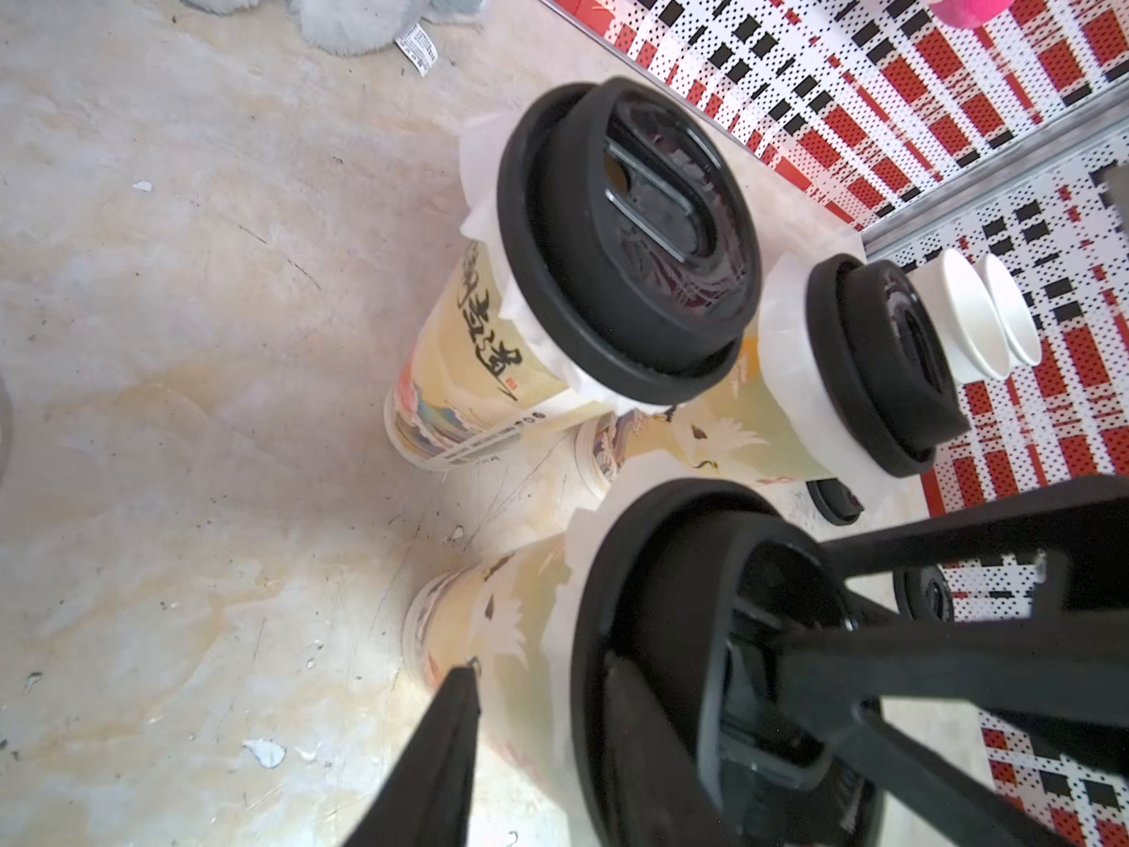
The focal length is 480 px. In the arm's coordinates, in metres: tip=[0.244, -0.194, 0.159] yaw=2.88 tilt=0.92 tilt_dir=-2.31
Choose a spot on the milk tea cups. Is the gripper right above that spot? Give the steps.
Milk tea cups: at (476, 367)
Where the gripper would land: (362, 629)
Gap right in the picture ≈ 0.001 m
Gap up in the picture ≈ 0.081 m
Picture right, in the arm's axes = (cos(yaw), sin(yaw)) = (cos(2.88), sin(2.88)) = (-0.966, 0.259)
Picture up, in the arm's axes = (-sin(yaw), cos(yaw)) = (-0.259, -0.966)
Move = gap right × picture right + gap up × picture up = 0.001 × (-0.966, 0.259) + 0.081 × (-0.259, -0.966) = (-0.022, -0.078) m
Goal = tip + move = (0.244, -0.194) + (-0.022, -0.078) = (0.222, -0.272) m
Length of the move = √((-0.022)² + (-0.078)²) = 0.081 m
Lined up (within 0.02 m)? 0.081 ≥ 0.02, so no
